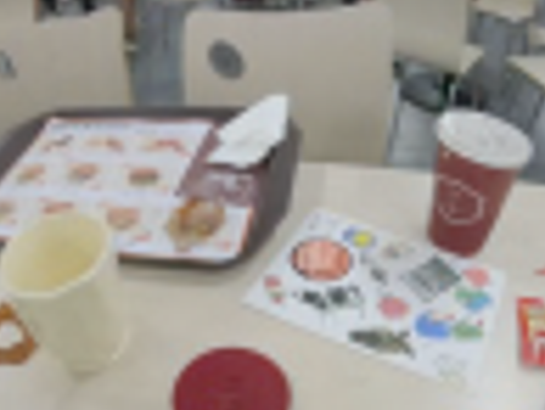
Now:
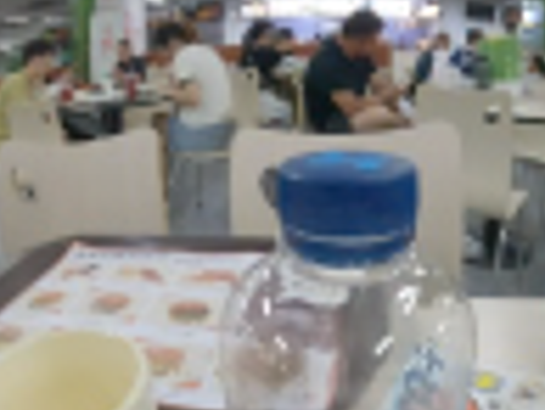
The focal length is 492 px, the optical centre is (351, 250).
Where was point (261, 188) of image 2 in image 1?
[210, 59]
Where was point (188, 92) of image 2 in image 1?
out of view
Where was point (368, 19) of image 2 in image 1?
out of view
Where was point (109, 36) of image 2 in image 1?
out of view
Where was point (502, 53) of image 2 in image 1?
out of view
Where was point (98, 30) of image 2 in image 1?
out of view
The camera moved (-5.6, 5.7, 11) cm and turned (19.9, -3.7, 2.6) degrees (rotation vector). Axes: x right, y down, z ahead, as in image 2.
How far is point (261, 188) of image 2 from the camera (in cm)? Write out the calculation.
Match in image 1: (210, 59)
Lens distortion: too large to triangulate
Depth: about 65.1 cm
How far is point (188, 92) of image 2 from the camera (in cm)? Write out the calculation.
Match in image 1: out of view, so can't triangulate
Depth: about 244.7 cm
